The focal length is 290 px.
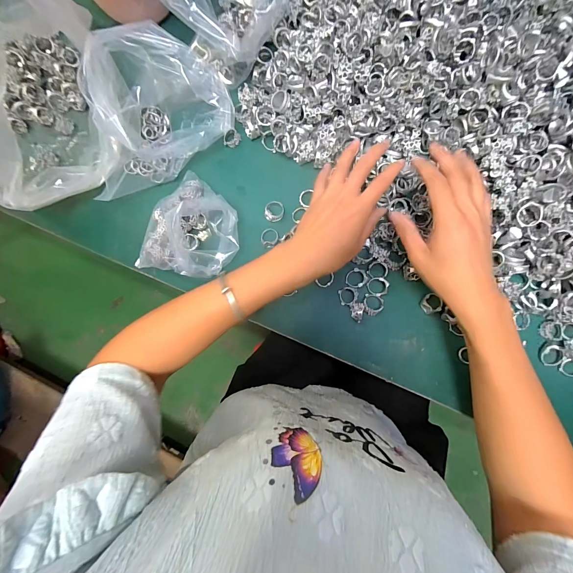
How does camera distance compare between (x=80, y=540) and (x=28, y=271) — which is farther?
(x=28, y=271)

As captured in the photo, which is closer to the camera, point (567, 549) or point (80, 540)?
point (80, 540)

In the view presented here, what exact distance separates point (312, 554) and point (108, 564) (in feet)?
0.363

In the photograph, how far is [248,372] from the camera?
504 mm

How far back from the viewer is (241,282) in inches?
11.39

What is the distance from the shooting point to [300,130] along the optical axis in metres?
0.353

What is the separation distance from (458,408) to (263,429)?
0.243 metres

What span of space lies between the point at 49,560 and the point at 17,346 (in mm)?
1348

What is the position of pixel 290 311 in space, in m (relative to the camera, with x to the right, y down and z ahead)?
(0.005, 0.031, 0.368)

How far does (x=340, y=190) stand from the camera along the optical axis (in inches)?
11.49

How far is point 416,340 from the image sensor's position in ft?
1.152

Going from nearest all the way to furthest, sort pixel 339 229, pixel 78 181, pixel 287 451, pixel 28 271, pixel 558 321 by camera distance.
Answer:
pixel 287 451
pixel 339 229
pixel 558 321
pixel 78 181
pixel 28 271

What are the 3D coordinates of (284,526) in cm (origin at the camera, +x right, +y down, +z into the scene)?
(-0.1, 14.0, 17.0)

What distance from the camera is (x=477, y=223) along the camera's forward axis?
0.256m

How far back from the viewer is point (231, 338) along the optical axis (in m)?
1.283

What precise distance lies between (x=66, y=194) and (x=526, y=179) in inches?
21.19

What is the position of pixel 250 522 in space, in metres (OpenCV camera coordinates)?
(-0.020, 0.136, 0.167)

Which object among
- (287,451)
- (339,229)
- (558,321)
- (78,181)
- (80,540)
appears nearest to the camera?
(80,540)

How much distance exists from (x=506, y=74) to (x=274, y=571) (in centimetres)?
46.7

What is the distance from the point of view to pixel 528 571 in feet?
0.697

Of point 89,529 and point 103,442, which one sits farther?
point 103,442

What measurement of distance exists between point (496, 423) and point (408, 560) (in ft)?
0.532

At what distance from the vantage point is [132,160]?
0.389 m
